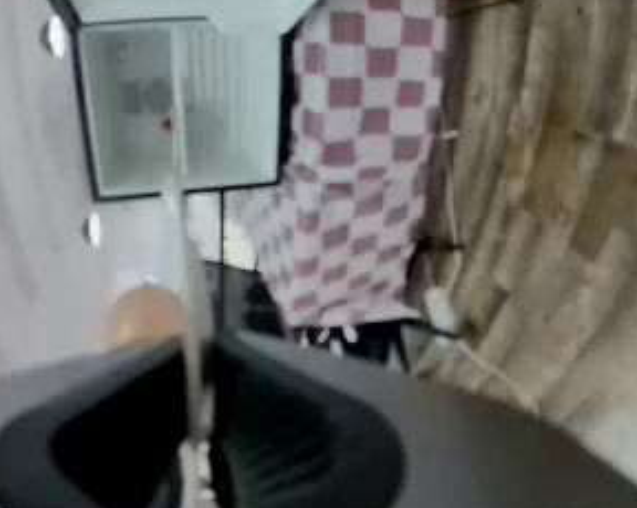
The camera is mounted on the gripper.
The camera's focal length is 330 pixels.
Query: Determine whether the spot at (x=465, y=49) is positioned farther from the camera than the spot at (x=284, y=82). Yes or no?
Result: Yes.
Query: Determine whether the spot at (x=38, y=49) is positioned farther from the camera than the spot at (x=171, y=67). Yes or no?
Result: Yes.
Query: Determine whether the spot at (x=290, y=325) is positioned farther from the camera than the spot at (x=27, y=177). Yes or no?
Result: No.
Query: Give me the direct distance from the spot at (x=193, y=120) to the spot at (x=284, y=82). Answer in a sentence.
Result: The spot at (x=193, y=120) and the spot at (x=284, y=82) are 296 mm apart.
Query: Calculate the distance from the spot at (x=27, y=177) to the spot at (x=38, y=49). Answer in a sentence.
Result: From the spot at (x=27, y=177) to the spot at (x=38, y=49) it is 1444 mm.
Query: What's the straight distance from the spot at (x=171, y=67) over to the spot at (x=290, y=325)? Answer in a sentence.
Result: The distance separating the spot at (x=171, y=67) and the spot at (x=290, y=325) is roughly 794 mm.
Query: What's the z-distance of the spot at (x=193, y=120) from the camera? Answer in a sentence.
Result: The distance from the camera to the spot at (x=193, y=120) comes out to 800 mm.
